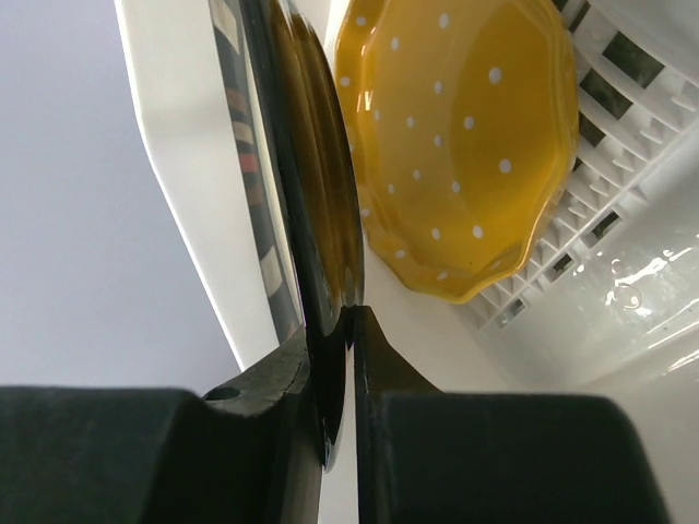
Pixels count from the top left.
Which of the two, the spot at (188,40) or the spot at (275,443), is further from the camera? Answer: spot at (188,40)
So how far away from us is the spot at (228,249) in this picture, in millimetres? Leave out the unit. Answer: 316
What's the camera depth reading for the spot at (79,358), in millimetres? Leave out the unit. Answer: 627
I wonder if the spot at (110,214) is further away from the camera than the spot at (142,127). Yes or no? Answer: yes
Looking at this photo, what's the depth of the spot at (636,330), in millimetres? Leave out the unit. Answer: 220
